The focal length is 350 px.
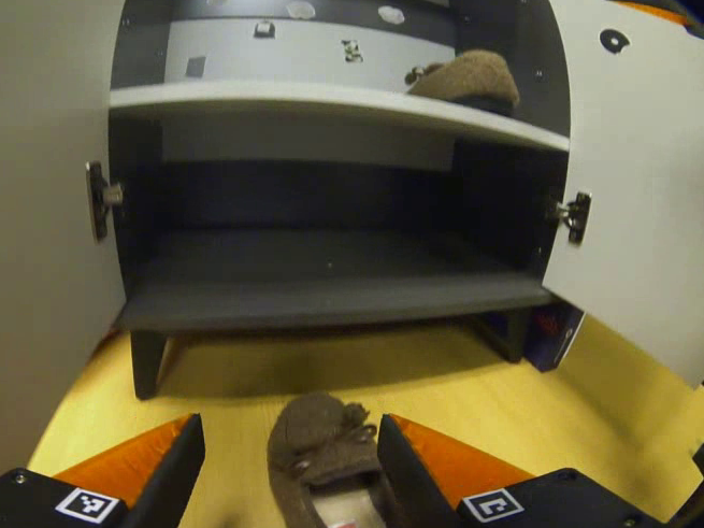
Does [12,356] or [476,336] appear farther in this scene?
[476,336]

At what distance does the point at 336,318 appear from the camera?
286 millimetres

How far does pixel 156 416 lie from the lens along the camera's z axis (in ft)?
0.84

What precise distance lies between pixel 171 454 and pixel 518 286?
0.38 meters

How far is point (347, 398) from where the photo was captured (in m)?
0.33

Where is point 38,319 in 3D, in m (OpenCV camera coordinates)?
(-0.149, 0.030, 0.112)

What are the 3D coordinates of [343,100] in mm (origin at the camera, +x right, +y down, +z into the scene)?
(-1, -143, 238)

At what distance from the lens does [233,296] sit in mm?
284

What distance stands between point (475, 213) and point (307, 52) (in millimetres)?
384

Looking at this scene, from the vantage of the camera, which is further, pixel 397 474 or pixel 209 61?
pixel 209 61

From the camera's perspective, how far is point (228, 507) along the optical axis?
18.4cm

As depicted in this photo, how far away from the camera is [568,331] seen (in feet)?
1.24

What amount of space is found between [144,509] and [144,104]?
270 mm

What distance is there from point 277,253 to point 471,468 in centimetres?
34.4

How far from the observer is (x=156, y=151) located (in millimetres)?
373

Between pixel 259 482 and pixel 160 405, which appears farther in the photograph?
pixel 160 405

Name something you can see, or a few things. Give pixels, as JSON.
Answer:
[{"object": "yellow floor", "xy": [571, 412]}]

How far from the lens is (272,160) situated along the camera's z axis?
0.48 meters
